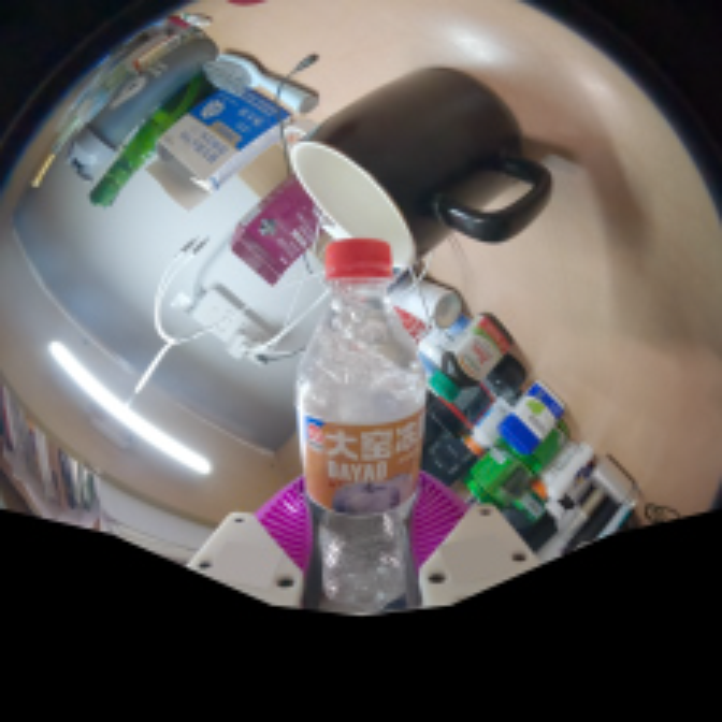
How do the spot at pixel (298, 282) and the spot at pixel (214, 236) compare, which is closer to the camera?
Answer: The spot at pixel (214, 236), I think.
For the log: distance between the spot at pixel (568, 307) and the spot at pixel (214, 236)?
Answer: approx 0.586 meters
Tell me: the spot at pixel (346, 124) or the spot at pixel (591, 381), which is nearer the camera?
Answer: That would be the spot at pixel (346, 124).
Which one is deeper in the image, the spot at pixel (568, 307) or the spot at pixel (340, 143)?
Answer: The spot at pixel (568, 307) is further away.
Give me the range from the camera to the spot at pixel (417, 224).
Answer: Depth: 0.108 meters.
